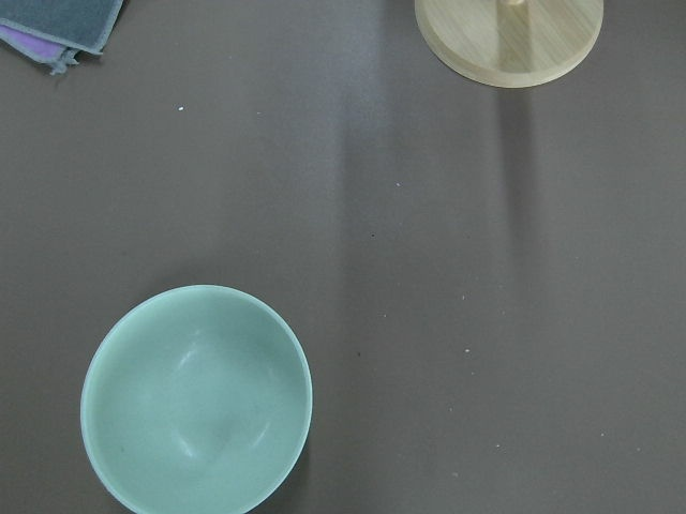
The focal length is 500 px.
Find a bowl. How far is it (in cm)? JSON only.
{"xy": [196, 396], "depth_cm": 33.7}
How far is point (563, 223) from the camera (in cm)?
36.4
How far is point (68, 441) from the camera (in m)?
0.336
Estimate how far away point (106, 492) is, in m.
0.328
